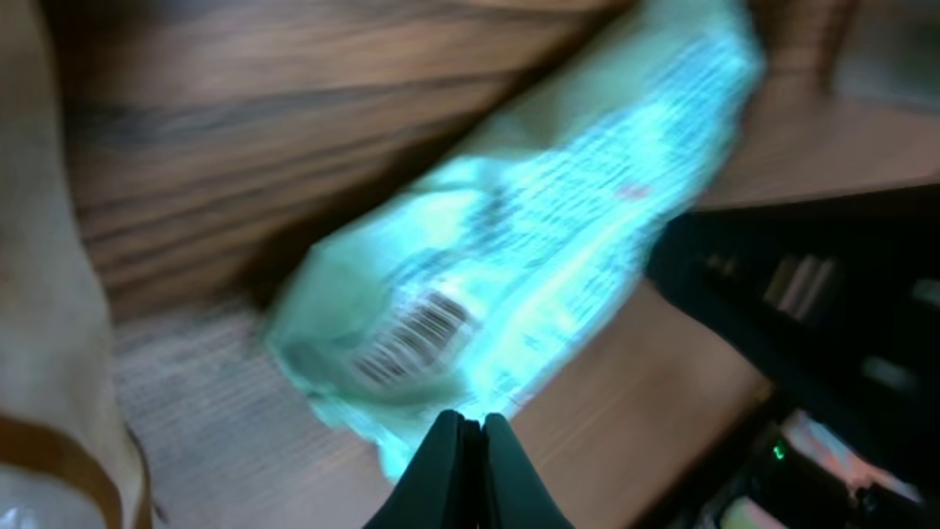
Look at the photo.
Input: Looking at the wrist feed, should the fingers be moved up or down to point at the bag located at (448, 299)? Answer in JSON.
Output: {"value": "up"}
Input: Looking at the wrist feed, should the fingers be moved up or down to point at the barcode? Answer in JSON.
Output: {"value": "up"}
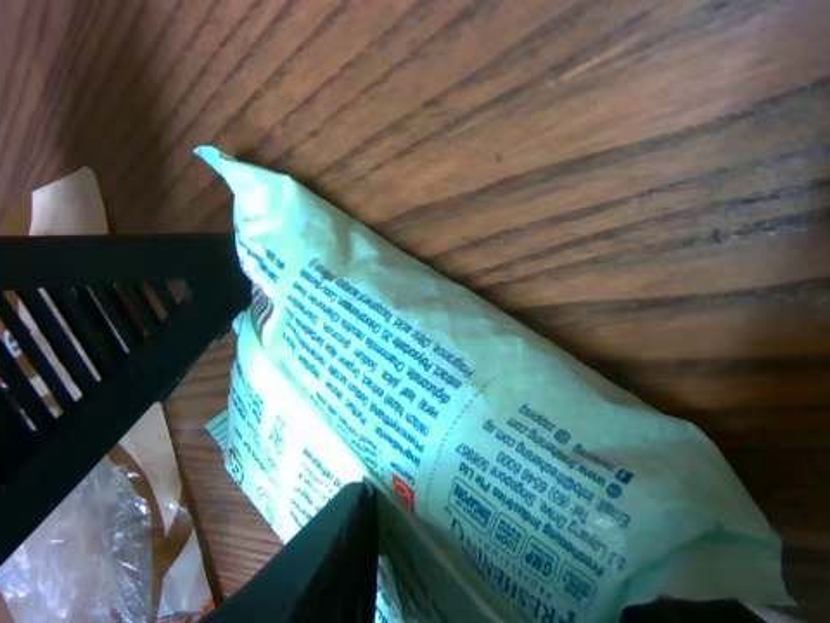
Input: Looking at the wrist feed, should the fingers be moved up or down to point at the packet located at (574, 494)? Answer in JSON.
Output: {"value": "up"}
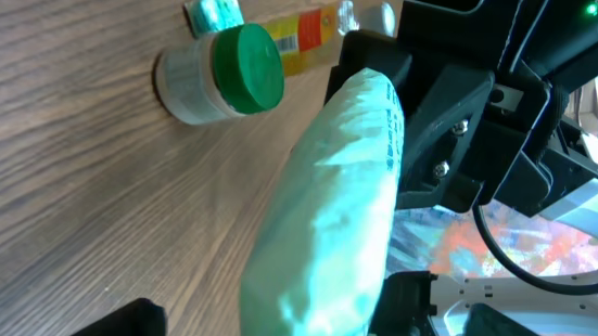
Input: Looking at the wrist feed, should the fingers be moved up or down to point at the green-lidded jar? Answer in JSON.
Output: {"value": "up"}
